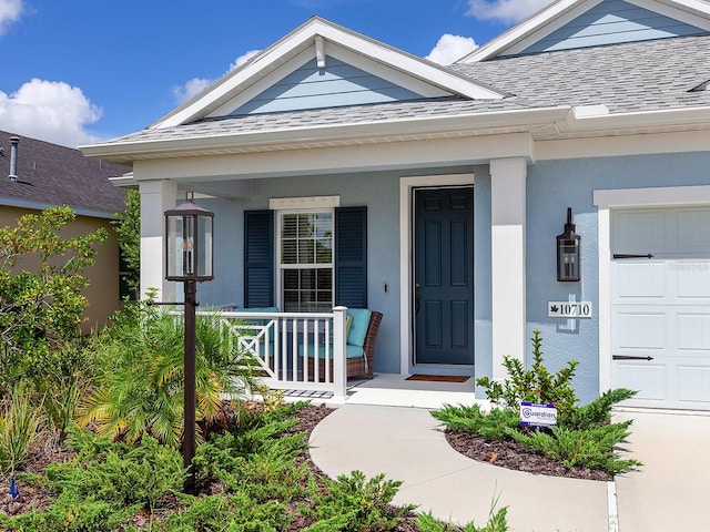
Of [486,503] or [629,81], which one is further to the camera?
[629,81]

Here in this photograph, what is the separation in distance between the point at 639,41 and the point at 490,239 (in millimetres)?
4643

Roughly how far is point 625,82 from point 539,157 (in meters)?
1.59

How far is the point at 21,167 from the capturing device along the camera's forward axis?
42.5 feet

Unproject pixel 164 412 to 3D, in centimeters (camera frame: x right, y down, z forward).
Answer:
(-145, 112, 478)

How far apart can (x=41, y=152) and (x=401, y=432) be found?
12568 mm

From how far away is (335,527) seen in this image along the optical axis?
3.20m

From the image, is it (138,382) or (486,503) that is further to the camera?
(138,382)

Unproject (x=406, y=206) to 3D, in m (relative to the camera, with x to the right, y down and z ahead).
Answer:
(0.69, -0.80, 8.42)

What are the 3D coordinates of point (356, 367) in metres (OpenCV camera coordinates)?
(0.02, 1.27, 7.82)

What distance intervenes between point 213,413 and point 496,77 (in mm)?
6053

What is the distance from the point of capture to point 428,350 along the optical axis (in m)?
8.55

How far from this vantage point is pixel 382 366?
27.9 feet

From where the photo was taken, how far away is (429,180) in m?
8.33

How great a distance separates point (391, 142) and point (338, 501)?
4.09 metres

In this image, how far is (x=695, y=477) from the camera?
4363 millimetres

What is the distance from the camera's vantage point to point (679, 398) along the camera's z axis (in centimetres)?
639

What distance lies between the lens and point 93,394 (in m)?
5.16

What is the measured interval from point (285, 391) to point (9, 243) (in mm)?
3276

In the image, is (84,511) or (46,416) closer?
(84,511)

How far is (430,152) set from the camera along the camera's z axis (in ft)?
21.3

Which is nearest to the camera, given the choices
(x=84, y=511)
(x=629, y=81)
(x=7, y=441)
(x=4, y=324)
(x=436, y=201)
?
(x=84, y=511)

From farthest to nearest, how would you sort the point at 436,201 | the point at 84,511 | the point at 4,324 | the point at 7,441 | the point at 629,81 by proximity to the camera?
the point at 436,201 → the point at 629,81 → the point at 4,324 → the point at 7,441 → the point at 84,511
